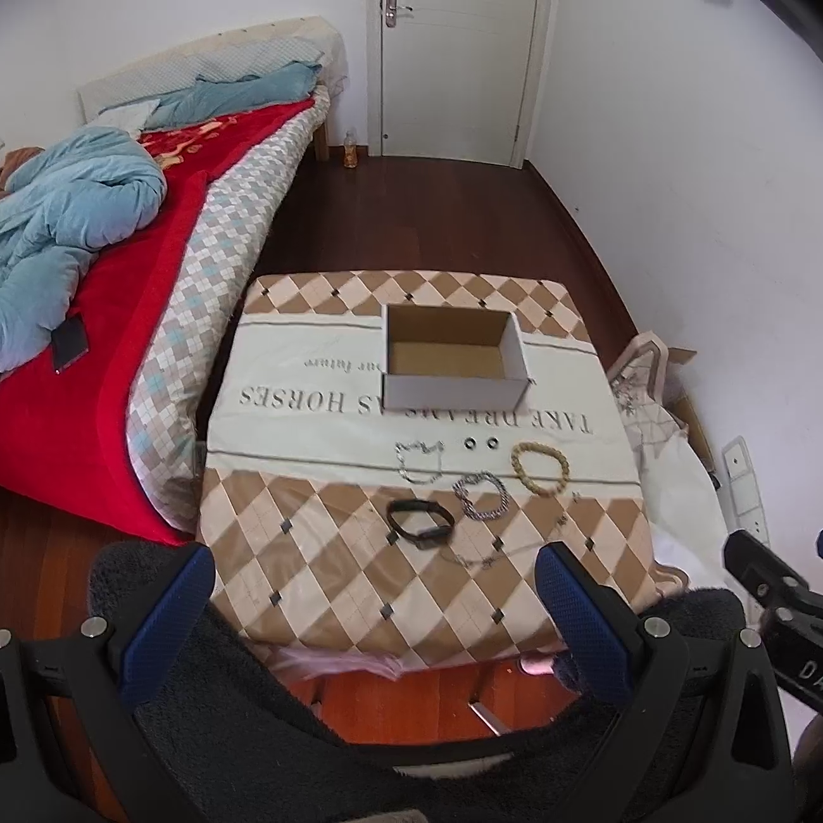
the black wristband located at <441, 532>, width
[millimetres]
51 mm
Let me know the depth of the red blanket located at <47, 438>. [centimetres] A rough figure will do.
46 cm
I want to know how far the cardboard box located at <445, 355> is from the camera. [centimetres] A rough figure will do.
54 cm
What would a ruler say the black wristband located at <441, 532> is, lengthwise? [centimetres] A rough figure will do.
8 cm
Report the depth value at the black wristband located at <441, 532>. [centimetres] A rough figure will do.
42 cm
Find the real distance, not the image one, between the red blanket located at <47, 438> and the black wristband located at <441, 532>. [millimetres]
601 mm
